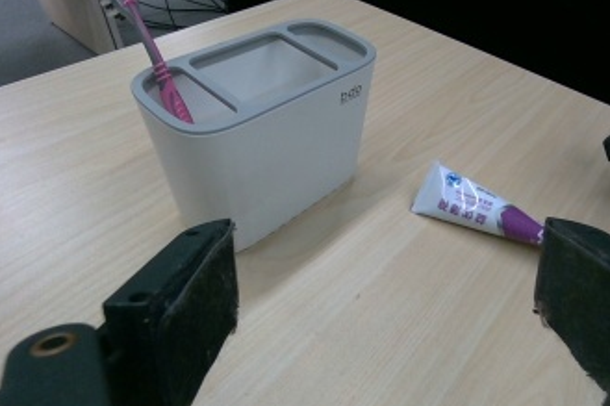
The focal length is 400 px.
**Question:** Toward the pink toothbrush at (173, 97), how far does the grey three-slot holder at (262, 139) need to go in each camera direction: left/right, up/down, forward/back?
A: right by 5.4 centimetres, up by 2.6 centimetres and forward by 0.4 centimetres B: left by 5.4 centimetres, up by 2.6 centimetres and forward by 0.4 centimetres C: left by 5.4 centimetres, down by 2.6 centimetres and forward by 0.4 centimetres D: right by 5.4 centimetres, down by 2.6 centimetres and forward by 0.4 centimetres
**Answer:** B

**Question:** Is a gripper opening of 10 centimetres too small to fit around the grey three-slot holder at (262, 139)?
A: No B: Yes
**Answer:** B

